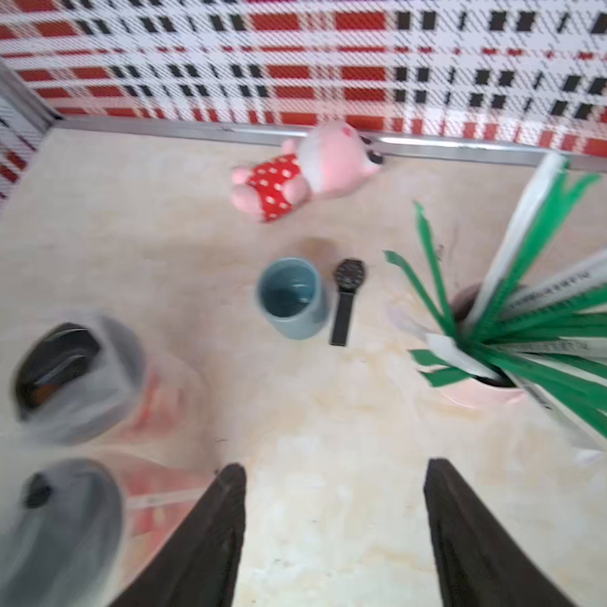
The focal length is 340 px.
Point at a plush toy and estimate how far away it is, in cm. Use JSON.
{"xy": [323, 165], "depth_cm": 42.6}
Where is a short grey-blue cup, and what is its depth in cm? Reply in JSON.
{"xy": [293, 300], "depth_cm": 43.7}
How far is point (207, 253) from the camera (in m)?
0.496
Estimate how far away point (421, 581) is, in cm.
32.4
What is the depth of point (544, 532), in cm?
32.5
